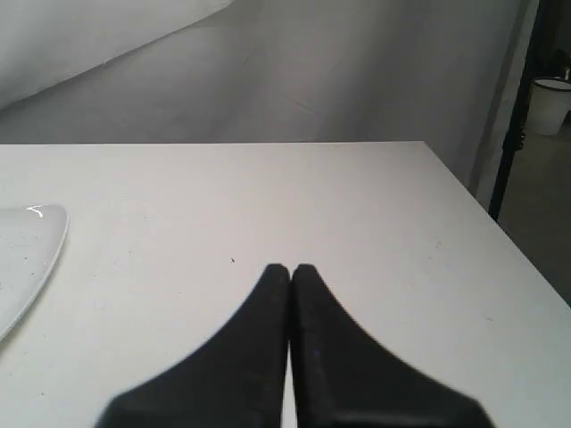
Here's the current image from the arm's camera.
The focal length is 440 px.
From the camera, how far is the spot at [50, 14]?
The image puts the spot at [50, 14] at a depth of 76.5 centimeters.
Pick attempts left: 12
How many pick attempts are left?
12 attempts
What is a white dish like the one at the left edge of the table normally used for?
It is normally used for holding or serving food.
How far away does the dark stand pole at [517, 111] sit from the point where this was shot?
The dark stand pole at [517, 111] sits 78.2 centimeters from the camera.
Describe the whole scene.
A mostly bare white table stands in front of a plain grey backdrop, with part of a white dish at its left edge. A dark gripper points in from the bottom of the view. On the right, past a black pole, a white container can be seen in the background.
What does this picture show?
It shows a dark gripper over a nearly empty white table with a white dish partly in view and a grey backdrop behind.
